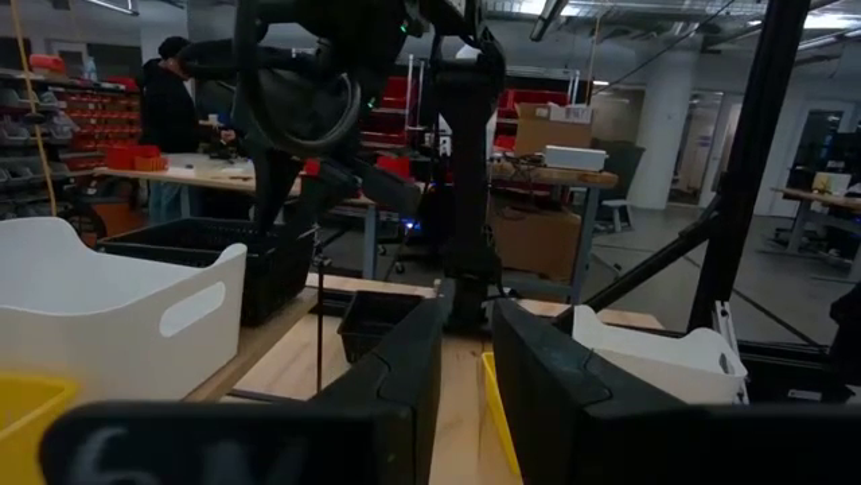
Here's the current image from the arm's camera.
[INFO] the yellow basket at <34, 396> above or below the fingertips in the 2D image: below
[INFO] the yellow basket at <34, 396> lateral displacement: left 7.5 inches
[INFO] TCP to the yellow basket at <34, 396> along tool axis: 2.4 inches
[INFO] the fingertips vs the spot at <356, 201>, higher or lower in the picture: lower
